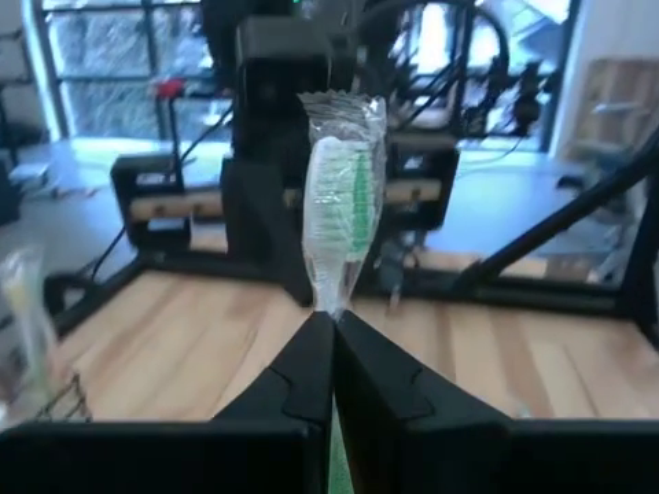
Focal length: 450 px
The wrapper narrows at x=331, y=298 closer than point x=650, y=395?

Yes.

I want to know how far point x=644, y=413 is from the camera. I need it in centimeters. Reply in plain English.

From where the picture was taken, point x=644, y=413 is about 45.9 cm away.

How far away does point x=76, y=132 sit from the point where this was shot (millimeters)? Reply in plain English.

From the viewpoint of this photo, point x=76, y=132 is 4688 mm away.

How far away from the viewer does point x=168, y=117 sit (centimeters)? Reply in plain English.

Point x=168, y=117 is at a depth of 455.3 cm.

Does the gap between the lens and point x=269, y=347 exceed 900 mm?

No.

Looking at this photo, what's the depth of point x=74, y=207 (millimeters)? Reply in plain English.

The range from the camera to point x=74, y=207 is 3469 mm.

